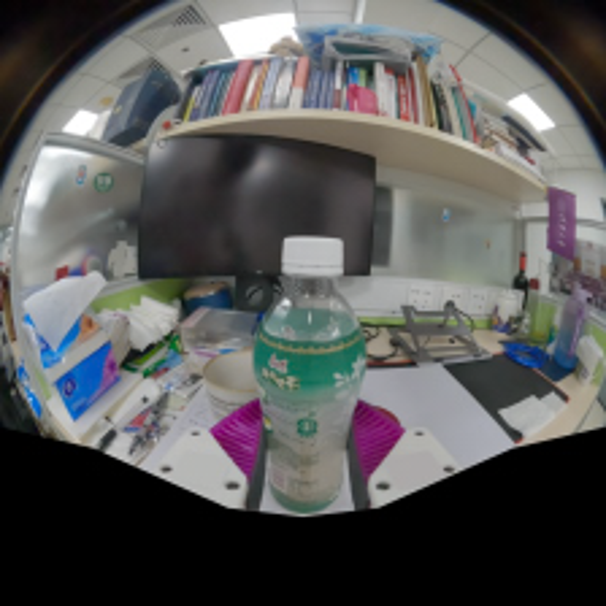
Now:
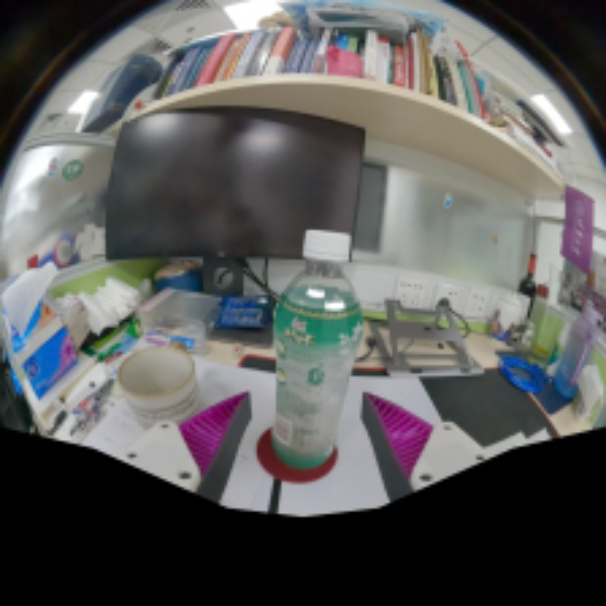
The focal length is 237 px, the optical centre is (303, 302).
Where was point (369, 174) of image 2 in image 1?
[380, 197]
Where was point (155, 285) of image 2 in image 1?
[185, 305]
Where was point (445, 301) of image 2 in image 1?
[450, 303]
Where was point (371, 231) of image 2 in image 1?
[382, 247]
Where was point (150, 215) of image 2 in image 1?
[186, 235]
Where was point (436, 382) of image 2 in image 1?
[457, 367]
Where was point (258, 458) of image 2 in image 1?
hidden
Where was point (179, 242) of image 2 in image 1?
[217, 261]
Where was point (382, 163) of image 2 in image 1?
[388, 186]
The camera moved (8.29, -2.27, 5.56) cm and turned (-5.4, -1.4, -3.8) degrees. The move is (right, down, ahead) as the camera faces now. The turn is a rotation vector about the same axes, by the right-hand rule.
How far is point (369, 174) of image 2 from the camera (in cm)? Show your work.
In image 1: (380, 197)
Lens distortion: too large to triangulate
Estimated depth ≈ 52.5 cm
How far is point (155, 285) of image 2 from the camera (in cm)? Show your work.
In image 1: (185, 305)
Lens distortion: too large to triangulate
Estimated depth ≈ 52.9 cm
